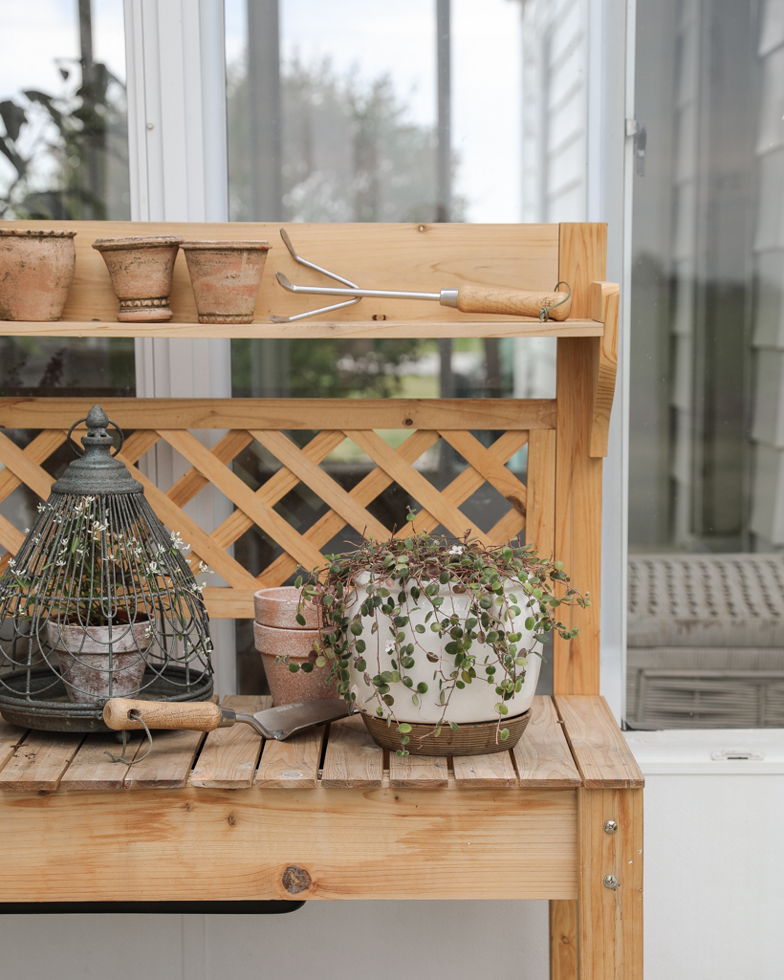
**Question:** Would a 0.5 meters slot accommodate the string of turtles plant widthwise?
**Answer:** Yep.

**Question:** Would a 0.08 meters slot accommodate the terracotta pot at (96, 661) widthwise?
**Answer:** Nope.

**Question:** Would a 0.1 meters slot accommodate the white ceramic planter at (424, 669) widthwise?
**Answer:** Nope.

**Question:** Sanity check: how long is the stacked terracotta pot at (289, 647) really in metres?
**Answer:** Roughly 0.13 meters.

